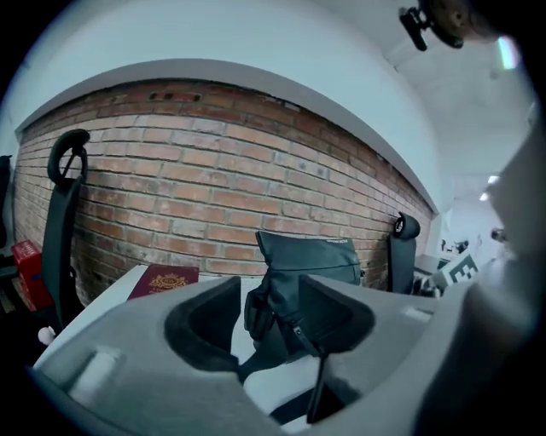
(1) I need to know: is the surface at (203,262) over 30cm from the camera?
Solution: Yes.
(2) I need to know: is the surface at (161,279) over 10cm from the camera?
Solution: Yes.
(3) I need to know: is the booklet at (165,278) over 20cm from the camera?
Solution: Yes.
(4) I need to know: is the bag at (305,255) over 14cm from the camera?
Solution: Yes.
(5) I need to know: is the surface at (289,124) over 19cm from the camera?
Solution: Yes.
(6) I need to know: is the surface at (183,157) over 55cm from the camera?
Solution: No.
